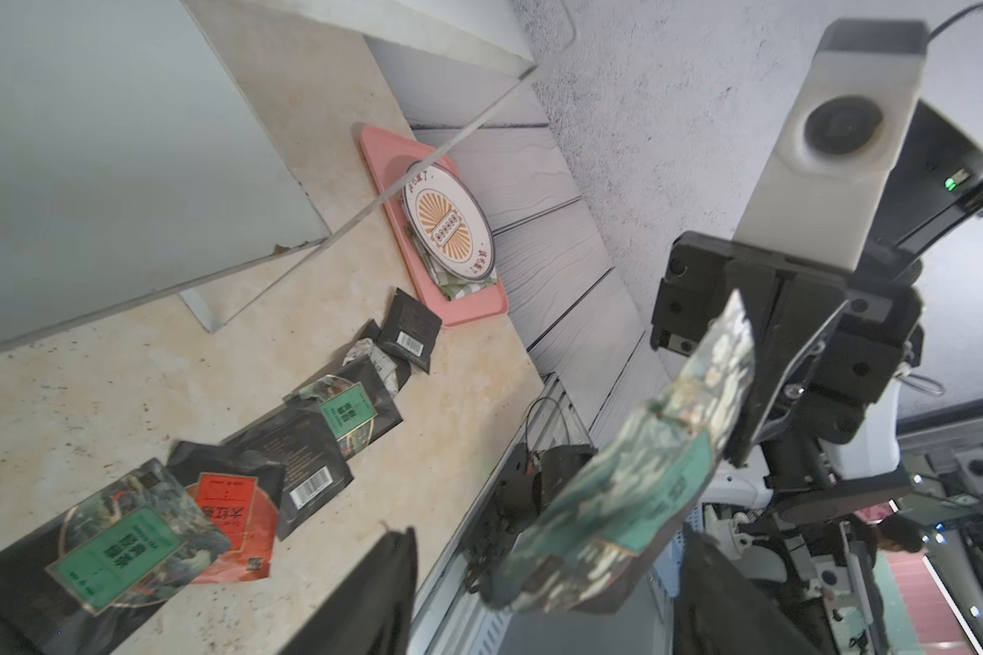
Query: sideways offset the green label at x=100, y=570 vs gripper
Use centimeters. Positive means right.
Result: -25.3
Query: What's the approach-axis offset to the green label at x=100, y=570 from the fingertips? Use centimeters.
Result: 8.6
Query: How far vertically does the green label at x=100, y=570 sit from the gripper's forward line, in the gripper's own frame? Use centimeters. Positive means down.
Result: +14.3
